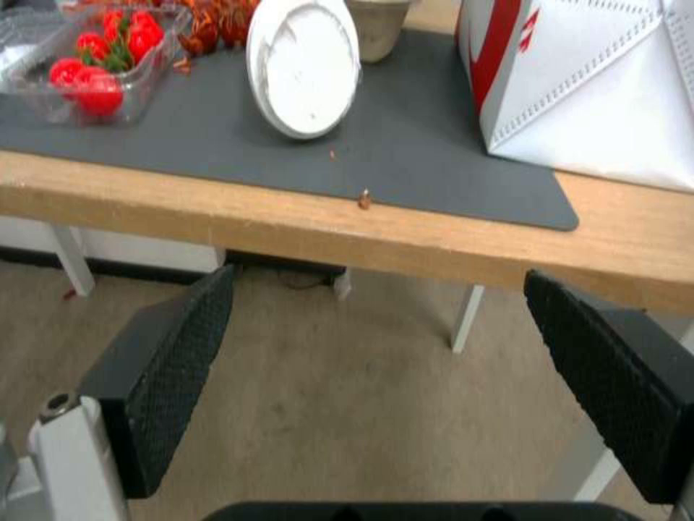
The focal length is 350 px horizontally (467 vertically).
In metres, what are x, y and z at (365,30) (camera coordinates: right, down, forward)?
(0.019, -0.198, 0.400)

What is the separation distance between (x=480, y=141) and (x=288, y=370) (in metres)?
0.85

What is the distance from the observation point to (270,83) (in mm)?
257

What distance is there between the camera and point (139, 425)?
0.07m

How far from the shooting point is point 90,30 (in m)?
0.37

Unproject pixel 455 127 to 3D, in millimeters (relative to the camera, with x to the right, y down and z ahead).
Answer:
(104, -97, 340)

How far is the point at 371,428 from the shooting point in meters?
0.98

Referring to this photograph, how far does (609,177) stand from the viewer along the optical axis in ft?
0.99

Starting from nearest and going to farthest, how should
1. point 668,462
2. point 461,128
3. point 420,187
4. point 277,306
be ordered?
point 668,462
point 420,187
point 461,128
point 277,306

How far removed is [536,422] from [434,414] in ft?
1.04

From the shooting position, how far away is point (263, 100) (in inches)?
10.57

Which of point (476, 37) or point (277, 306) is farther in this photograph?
point (277, 306)

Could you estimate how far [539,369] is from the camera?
1164mm

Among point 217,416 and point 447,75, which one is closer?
point 447,75

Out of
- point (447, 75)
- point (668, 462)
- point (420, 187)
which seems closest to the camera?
point (668, 462)

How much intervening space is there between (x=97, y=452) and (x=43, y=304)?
4.707ft

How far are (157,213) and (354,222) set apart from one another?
0.434 feet

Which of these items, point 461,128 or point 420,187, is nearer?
point 420,187

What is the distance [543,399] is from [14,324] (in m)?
1.67

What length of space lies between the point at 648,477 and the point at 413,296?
4.033 feet

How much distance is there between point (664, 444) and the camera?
68mm

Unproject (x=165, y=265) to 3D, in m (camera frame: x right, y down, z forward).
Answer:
(-0.637, 0.014, 1.210)

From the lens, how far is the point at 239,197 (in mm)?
245
